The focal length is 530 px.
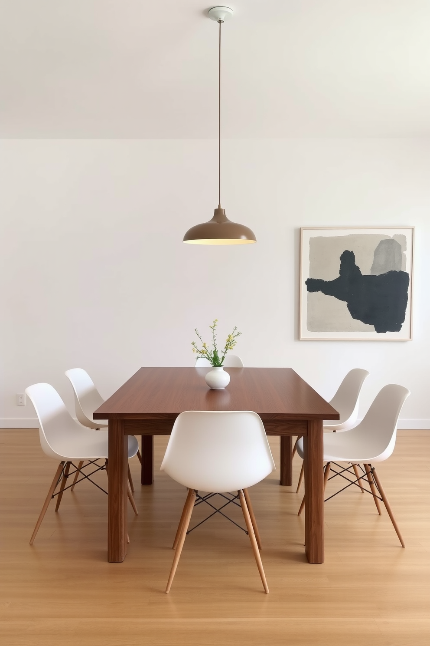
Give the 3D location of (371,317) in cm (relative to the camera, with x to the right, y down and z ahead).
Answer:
(157, -6, 535)

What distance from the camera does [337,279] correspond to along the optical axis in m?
5.34

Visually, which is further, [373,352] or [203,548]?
[373,352]

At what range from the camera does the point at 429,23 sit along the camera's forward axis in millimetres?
3064

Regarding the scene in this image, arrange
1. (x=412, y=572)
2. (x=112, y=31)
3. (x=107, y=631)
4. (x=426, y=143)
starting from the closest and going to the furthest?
1. (x=107, y=631)
2. (x=412, y=572)
3. (x=112, y=31)
4. (x=426, y=143)

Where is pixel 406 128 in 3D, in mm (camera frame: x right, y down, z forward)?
(1794, -1819, 4988)

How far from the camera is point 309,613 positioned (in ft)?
7.38

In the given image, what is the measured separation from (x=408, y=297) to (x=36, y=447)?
383 centimetres

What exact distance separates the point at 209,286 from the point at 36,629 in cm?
368

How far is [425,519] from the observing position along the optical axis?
320 centimetres

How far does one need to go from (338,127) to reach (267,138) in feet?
2.37

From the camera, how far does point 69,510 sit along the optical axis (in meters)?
3.34

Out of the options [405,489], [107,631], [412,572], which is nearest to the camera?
[107,631]

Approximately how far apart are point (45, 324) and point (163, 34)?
10.4 ft

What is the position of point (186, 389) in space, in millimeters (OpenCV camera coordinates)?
(-174, 408, 3260)

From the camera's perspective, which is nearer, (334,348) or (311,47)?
(311,47)

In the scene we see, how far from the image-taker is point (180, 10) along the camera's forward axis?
115 inches

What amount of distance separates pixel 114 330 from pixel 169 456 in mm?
3160

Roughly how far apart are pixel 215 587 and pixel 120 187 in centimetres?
400

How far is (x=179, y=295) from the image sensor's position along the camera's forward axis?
5.40m

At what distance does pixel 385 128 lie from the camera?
4.97m

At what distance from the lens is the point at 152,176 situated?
5.34 metres

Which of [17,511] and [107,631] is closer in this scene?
[107,631]
